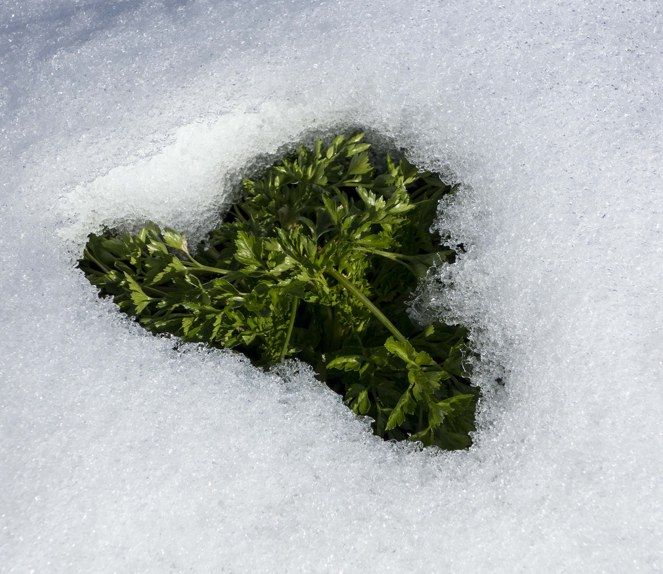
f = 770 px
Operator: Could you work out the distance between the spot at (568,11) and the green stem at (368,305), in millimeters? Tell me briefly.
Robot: Best guess: 248 millimetres.
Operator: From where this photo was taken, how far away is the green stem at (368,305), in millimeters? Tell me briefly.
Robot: Estimated at 500 millimetres.
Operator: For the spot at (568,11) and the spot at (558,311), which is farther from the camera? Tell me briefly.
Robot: That's the spot at (568,11).
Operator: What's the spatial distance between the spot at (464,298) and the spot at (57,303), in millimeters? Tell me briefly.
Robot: My estimate is 253 millimetres.
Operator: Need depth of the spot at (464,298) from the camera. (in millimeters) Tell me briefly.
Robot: The camera is 478 millimetres from the spot at (464,298).
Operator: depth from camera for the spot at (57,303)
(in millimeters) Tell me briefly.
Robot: Approximately 477 millimetres.
